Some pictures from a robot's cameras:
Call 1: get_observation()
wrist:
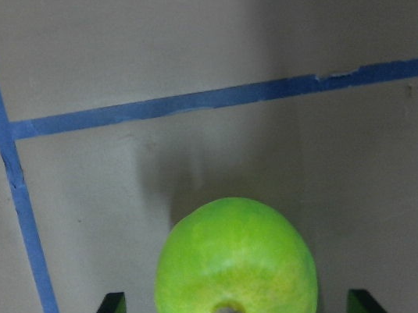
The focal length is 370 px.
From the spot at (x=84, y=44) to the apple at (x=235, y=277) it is 13.9cm.
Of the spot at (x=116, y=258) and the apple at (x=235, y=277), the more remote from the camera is the spot at (x=116, y=258).
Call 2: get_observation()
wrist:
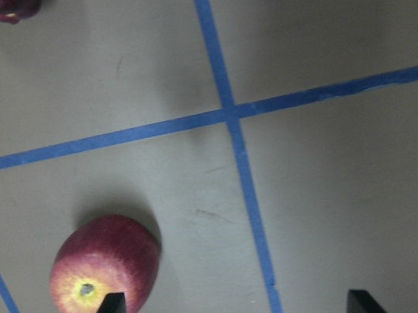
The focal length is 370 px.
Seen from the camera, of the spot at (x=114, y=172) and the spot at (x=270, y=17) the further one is the spot at (x=114, y=172).
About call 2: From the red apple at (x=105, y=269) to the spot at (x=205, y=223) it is 8.8cm.
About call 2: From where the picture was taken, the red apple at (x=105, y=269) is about 25.6cm away.
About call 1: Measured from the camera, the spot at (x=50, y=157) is 20.6cm away.
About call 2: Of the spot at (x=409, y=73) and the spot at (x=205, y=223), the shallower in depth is the spot at (x=409, y=73).
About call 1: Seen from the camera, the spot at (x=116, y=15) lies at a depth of 18.9cm.
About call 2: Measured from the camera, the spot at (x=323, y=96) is 26.1cm away.
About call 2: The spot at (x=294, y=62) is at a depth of 25.6cm.
